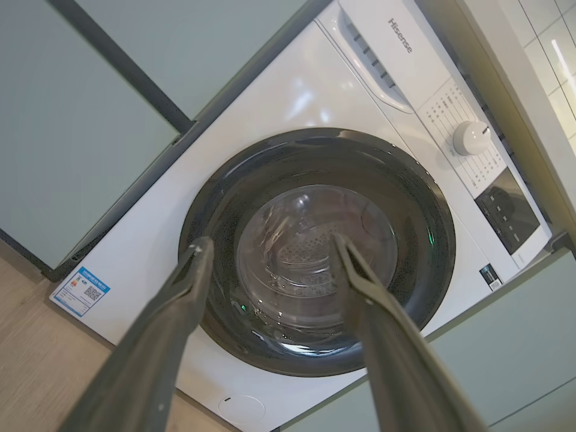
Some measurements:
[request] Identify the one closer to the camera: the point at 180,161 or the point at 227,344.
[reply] The point at 180,161
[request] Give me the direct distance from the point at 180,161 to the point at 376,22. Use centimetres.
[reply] 36.7cm
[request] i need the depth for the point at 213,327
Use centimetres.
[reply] 55.3cm
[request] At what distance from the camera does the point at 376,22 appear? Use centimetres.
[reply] 42.8cm
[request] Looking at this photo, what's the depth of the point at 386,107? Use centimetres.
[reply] 46.6cm
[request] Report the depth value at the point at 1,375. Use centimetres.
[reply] 45.2cm
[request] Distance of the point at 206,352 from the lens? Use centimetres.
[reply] 61.9cm
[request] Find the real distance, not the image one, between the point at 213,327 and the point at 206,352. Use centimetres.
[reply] 10.7cm
